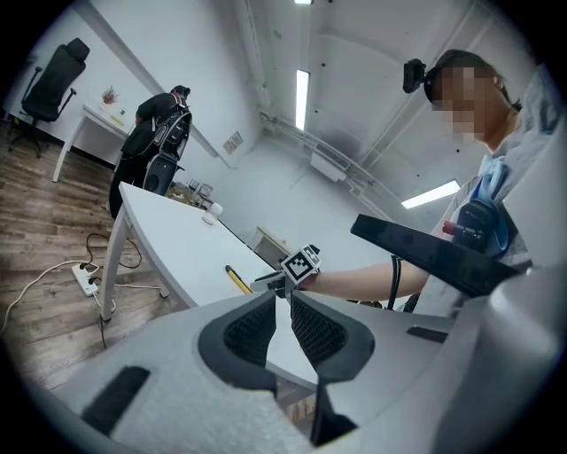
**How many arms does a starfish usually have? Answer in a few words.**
Usually five

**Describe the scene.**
A tilted fisheye view shows a bright room with white walls, a wood-look floor and a white table, with gripper jaws in the foreground. A person on the right wears a head-mounted device and reaches towards the table, where a yellow and black object lies. In the background, another person in dark clothes stands with a pack on their back, near a desk and a black office chair.

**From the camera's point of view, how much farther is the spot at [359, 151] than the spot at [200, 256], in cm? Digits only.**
219

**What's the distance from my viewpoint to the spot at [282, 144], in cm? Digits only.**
370

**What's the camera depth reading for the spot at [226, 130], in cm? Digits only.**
265

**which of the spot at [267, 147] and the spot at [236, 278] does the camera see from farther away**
spot at [267, 147]

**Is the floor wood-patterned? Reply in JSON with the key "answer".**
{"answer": "yes"}

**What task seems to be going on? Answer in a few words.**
Handling items at a table with grippers

